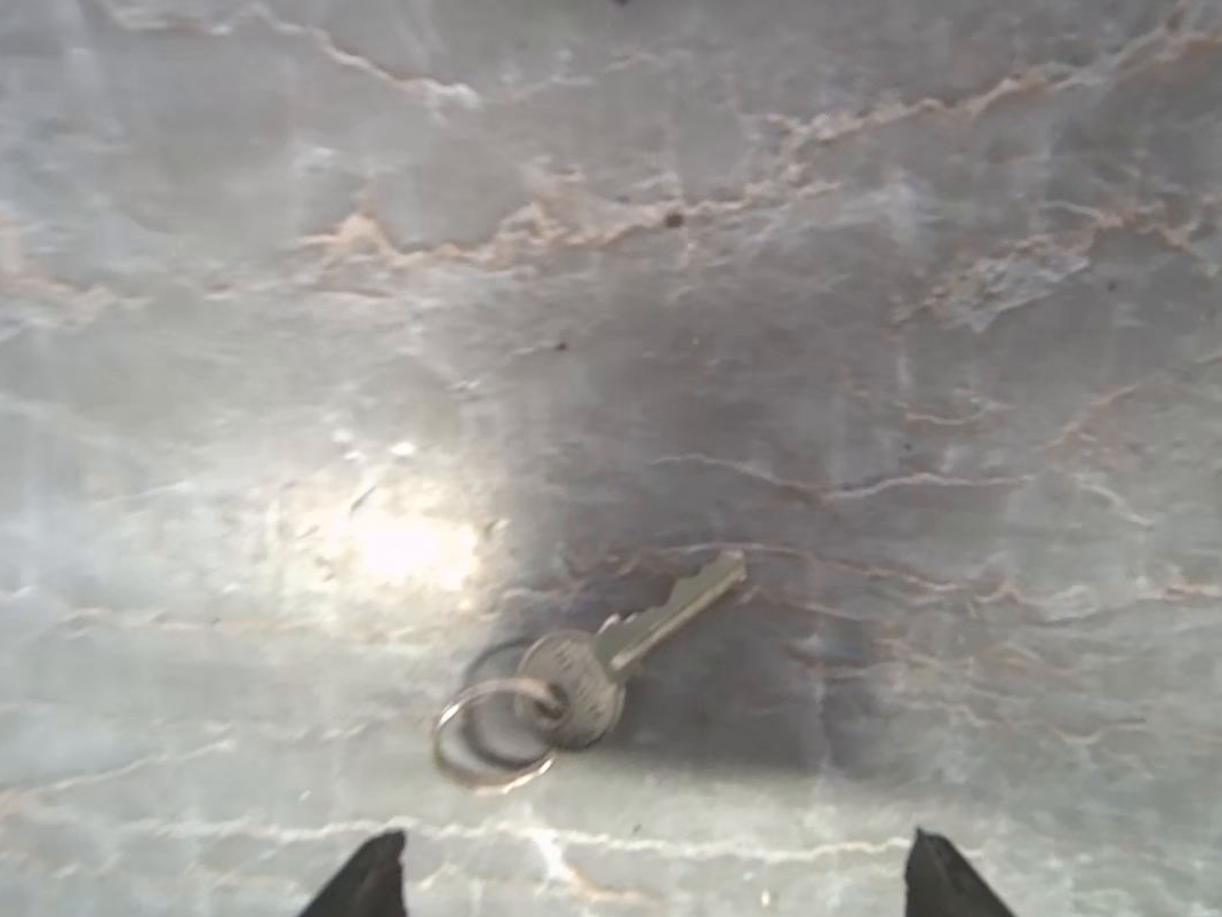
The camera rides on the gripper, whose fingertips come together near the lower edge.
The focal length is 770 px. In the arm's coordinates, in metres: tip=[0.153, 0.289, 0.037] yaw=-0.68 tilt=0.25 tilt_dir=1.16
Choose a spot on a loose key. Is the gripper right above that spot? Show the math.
Loose key: pixel (591, 684)
Spot straight below the gripper: (657, 744)
Error right in the picture ≈ -0.010 m
Error up in the picture ≈ 0.010 m
Picture right, in the arm's axes = (cos(yaw), sin(yaw)) = (cos(-0.68), sin(-0.68)) = (0.778, -0.629)
Picture up, in the arm's axes = (-sin(yaw), cos(yaw)) = (0.629, 0.778)
Move = error right × picture right + error up × picture up = -0.010 × (0.778, -0.629) + 0.010 × (0.629, 0.778) = (-0.001, 0.014) m
Goal = tip + move = (0.153, 0.289) + (-0.001, 0.014) = (0.152, 0.303) m
Length of the move = √((-0.001)² + 0.014²) = 0.014 m
Lined up (within 0.02 m)? 0.014 < 0.02, so yes
